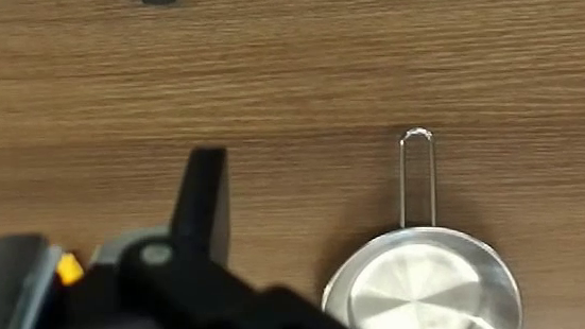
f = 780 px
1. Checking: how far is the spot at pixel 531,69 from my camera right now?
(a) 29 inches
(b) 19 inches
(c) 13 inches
(b) 19 inches
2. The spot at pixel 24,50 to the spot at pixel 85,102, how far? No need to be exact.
2 inches
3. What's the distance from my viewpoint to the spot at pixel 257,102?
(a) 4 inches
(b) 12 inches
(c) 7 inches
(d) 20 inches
(d) 20 inches
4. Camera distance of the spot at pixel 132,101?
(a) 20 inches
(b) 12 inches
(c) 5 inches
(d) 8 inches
(a) 20 inches
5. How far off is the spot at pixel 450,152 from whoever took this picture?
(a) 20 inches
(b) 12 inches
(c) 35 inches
(a) 20 inches
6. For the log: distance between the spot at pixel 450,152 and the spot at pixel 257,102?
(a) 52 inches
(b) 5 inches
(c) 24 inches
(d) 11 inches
(b) 5 inches
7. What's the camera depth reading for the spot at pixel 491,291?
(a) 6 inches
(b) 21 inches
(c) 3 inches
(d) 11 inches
(b) 21 inches
